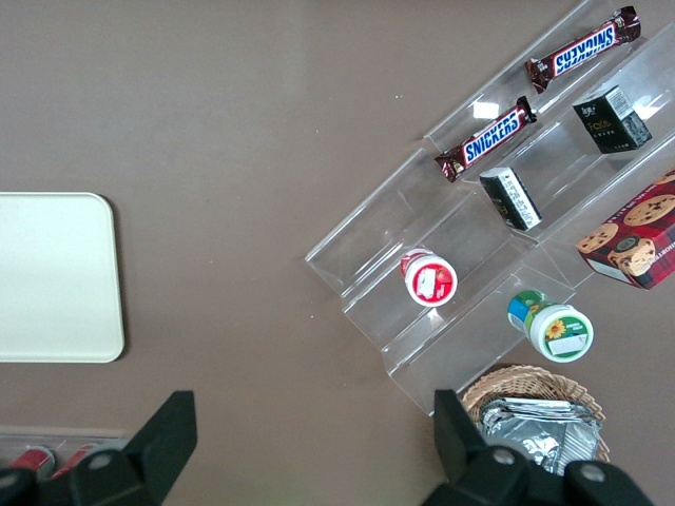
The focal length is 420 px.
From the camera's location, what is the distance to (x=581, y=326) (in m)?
0.370

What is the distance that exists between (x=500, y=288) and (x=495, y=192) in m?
0.125

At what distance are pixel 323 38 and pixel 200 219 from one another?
306 millimetres

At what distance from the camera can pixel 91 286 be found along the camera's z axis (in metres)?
0.631

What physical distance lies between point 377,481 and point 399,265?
0.384 meters

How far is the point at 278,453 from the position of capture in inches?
26.38

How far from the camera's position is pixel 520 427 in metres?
0.589

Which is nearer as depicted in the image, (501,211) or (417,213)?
(501,211)

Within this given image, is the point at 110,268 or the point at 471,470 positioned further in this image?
the point at 110,268

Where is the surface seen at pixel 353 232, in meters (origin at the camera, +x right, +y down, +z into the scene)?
(0.014, -0.025, 0.608)

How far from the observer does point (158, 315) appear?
63.8 cm

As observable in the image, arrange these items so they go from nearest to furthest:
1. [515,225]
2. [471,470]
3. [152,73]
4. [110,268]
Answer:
[471,470] → [515,225] → [152,73] → [110,268]

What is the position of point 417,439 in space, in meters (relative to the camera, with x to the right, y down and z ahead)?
(0.116, 0.301, 0.667)

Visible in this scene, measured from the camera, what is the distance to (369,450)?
0.668 m

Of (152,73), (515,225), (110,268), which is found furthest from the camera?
(110,268)

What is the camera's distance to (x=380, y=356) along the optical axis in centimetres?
64.7

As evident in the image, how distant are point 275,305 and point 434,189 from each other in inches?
11.40

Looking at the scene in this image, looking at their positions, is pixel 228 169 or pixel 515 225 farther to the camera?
pixel 228 169

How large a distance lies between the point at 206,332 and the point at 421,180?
1.295ft

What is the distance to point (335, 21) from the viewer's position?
566 mm

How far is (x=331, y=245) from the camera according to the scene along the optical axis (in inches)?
24.05

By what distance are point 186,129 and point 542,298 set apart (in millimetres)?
504

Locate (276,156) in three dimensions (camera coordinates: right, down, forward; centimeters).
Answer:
(-9.6, -13.3, 59.6)
